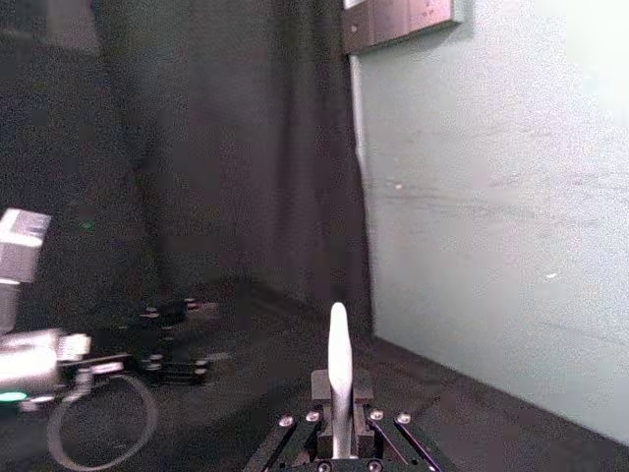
Checking pixel (317, 184) against pixel (132, 147), the farther from the camera turns out to be pixel (317, 184).
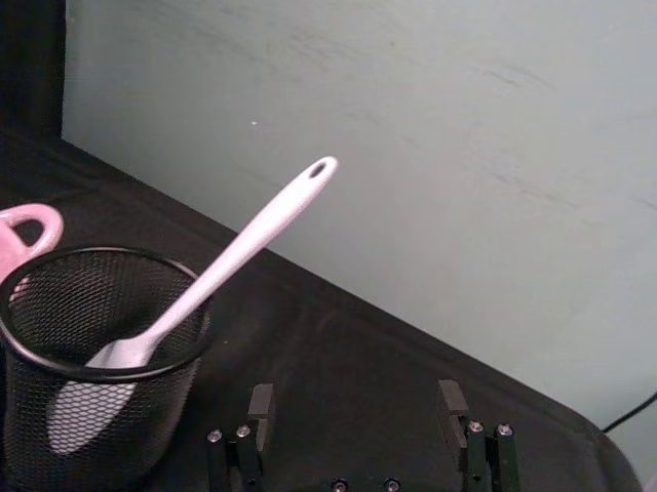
Checking pixel (605, 131) against pixel (415, 333), the farther from the camera turns out to be pixel (605, 131).
